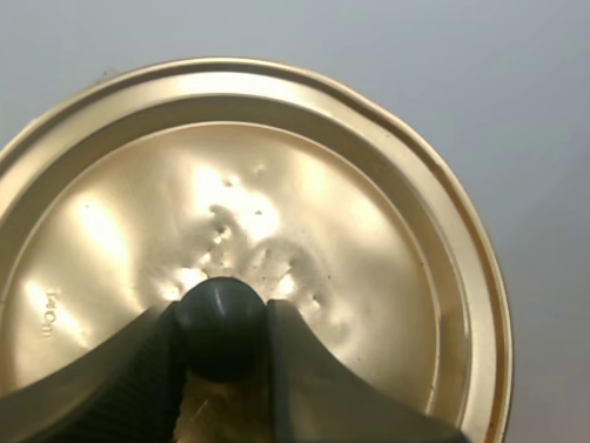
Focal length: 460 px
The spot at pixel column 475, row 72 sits 38.7 centimetres from the camera.
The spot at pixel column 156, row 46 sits 30.5 centimetres from the camera.
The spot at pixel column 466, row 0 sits 36.2 centimetres from the camera.
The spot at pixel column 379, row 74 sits 36.2 centimetres from the camera.
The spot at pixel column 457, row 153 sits 40.9 centimetres from the camera.
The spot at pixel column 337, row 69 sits 34.8 centimetres from the camera.
